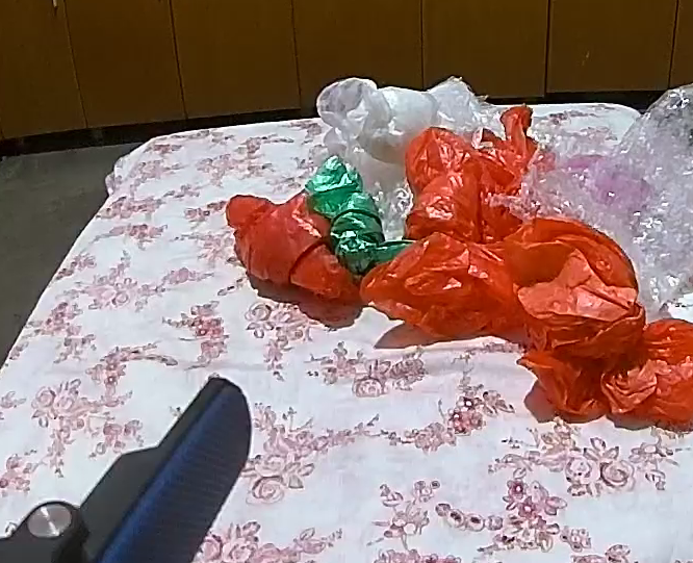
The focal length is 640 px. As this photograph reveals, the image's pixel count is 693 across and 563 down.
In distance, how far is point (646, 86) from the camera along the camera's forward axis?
1.81 metres

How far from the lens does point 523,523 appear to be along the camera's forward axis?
272mm

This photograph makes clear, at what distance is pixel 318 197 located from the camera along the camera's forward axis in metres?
0.43

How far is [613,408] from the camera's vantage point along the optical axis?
30.5cm

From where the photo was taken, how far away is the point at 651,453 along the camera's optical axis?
288 mm

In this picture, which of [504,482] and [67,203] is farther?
[67,203]

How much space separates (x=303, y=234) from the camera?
42.1 centimetres

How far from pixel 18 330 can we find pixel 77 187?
650 millimetres

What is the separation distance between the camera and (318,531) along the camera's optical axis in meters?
0.29

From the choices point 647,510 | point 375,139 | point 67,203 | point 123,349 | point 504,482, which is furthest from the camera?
point 67,203

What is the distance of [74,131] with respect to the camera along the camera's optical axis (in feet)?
6.79

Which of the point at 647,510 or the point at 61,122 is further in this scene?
the point at 61,122

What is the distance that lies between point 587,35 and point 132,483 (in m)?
1.96

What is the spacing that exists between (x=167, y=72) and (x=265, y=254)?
5.430ft

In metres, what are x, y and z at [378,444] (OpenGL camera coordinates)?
(0.014, -0.084, -0.325)

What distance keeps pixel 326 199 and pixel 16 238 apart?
1498 mm

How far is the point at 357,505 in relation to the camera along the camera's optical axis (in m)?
0.29

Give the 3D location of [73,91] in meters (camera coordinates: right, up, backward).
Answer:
(-0.937, 0.580, -1.923)

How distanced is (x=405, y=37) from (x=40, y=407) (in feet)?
5.42

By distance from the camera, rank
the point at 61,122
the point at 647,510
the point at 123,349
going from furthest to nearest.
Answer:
the point at 61,122 → the point at 123,349 → the point at 647,510

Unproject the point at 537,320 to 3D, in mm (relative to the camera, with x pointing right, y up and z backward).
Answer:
(100, -21, -326)

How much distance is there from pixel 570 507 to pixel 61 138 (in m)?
2.22

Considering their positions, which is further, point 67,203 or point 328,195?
point 67,203
